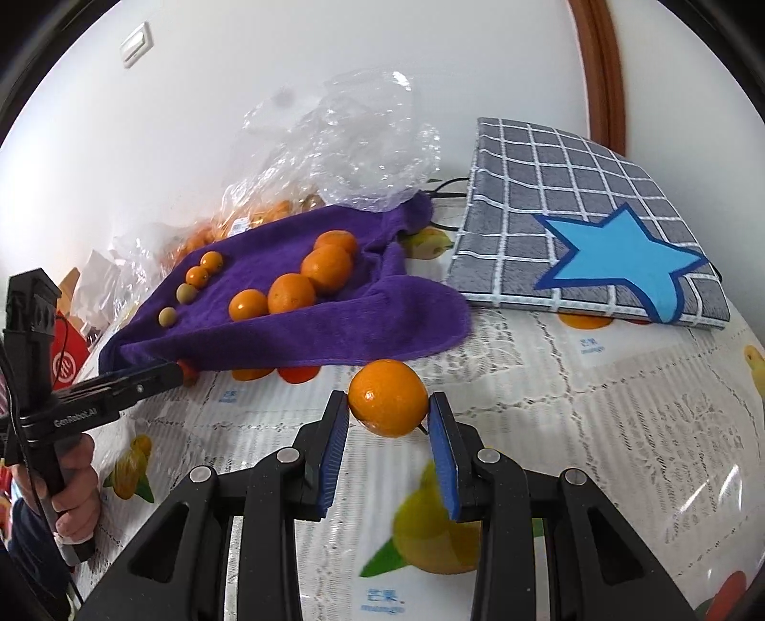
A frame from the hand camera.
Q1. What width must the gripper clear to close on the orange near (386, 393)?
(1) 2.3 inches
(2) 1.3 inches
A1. 2

